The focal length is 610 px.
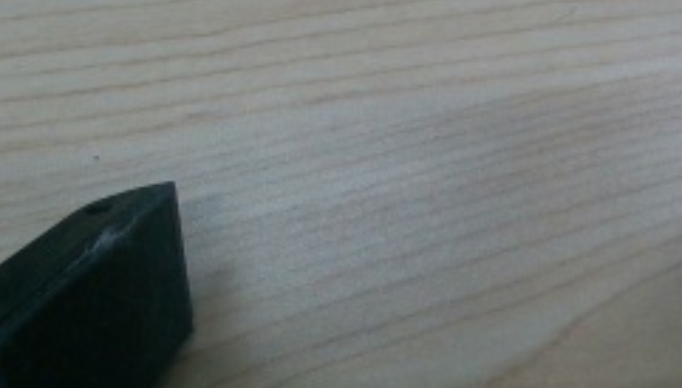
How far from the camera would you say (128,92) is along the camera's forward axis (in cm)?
12.3

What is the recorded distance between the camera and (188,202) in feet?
0.37

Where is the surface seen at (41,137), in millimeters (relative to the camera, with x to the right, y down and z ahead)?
(-54, -10, 121)

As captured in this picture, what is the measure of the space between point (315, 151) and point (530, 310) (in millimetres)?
47

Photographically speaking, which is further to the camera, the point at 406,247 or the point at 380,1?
the point at 380,1

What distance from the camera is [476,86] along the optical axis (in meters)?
0.11

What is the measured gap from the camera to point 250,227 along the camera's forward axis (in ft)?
0.35

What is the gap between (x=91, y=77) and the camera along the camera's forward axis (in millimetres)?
125

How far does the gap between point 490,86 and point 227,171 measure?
0.05 m

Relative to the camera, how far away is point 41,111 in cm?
12.3

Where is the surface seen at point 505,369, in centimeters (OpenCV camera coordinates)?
(2.6, 2.7, 9.3)

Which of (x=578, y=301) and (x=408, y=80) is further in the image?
(x=408, y=80)

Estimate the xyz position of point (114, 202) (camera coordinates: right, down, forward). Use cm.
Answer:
(-2.9, 0.1, 8.4)

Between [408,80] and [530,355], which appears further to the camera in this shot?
[408,80]

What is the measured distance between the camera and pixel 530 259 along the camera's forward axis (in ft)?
0.33

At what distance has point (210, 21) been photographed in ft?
0.42

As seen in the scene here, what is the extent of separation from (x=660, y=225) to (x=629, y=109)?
0.02 meters

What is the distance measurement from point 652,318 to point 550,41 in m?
0.06

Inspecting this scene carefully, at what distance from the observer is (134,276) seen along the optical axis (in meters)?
0.08

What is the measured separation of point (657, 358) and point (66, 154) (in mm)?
108

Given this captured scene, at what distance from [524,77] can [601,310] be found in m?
0.05
